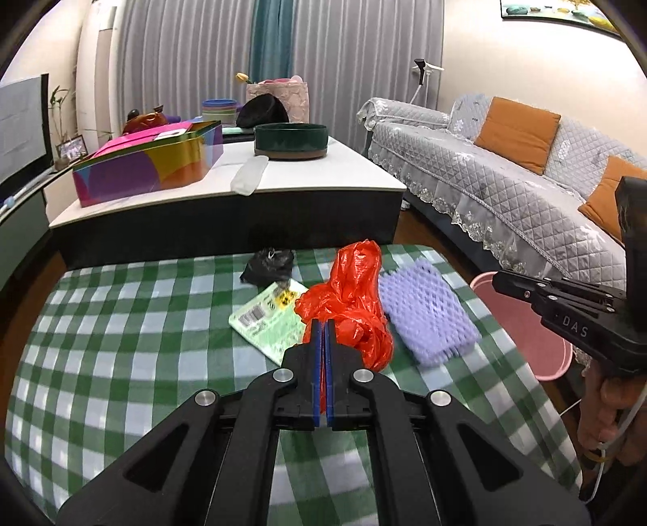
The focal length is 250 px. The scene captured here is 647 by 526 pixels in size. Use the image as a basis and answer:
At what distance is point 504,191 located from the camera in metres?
0.629

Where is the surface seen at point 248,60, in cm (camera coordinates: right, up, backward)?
(-59.7, 161.0, -141.8)

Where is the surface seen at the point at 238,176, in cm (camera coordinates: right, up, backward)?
(-11.0, 11.3, -29.5)

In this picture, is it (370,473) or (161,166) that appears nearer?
(370,473)

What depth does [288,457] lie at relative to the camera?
5.88 inches

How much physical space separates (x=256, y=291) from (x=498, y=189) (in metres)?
0.802

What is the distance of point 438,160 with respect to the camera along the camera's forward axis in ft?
3.065

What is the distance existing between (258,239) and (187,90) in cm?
203.1

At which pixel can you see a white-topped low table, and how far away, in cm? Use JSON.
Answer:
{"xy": [310, 175], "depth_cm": 34.2}

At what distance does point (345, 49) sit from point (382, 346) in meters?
2.314

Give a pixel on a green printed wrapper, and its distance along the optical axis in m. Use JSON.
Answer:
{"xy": [267, 320], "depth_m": 0.256}

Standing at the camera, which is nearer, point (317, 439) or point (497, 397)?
point (317, 439)

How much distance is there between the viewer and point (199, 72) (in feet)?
4.472

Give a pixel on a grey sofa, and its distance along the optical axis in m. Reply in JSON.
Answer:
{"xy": [506, 182], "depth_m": 0.616}

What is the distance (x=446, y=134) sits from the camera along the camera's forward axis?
142.7 centimetres

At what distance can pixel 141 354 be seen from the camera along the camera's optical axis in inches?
7.86

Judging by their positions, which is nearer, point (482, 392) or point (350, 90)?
point (482, 392)

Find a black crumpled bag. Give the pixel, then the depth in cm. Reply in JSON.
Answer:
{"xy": [269, 263], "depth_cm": 31.1}

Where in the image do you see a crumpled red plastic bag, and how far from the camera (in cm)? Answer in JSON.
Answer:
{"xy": [352, 308], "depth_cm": 16.3}

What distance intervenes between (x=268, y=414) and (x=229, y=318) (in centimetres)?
20.8

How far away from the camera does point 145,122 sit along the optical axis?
0.331 metres

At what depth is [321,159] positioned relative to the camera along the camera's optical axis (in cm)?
42.9
